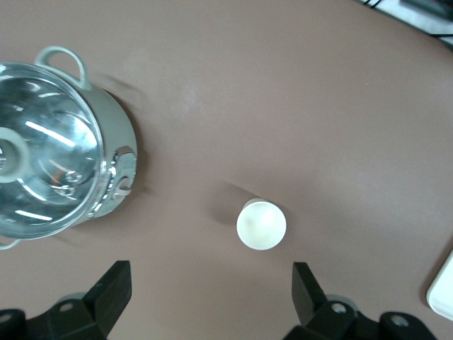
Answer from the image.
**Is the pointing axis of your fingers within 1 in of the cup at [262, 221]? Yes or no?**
No

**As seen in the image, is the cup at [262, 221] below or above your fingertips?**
The cup at [262, 221] appears above the fingertips in the image.

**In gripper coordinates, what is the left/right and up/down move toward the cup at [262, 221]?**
Move the gripper 2.5 in right and 1.5 in down.

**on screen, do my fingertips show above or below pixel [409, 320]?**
The fingertips appear above pixel [409, 320] in the shot.

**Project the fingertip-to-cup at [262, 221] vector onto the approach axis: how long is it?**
That'd be 10.7 in.

